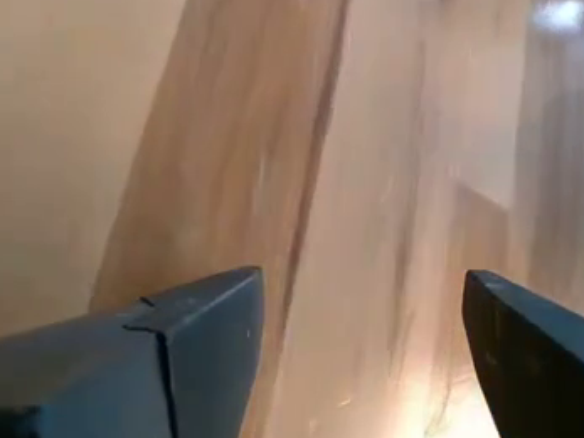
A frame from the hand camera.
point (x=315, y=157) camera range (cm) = 13.4
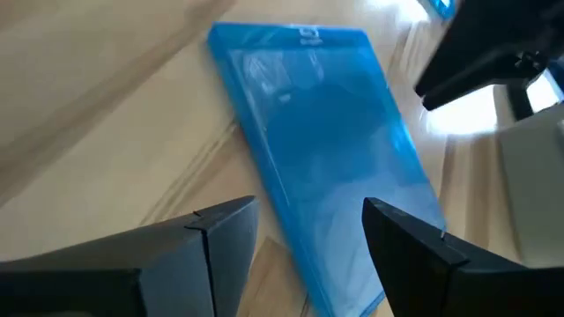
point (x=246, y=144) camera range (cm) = 14.8
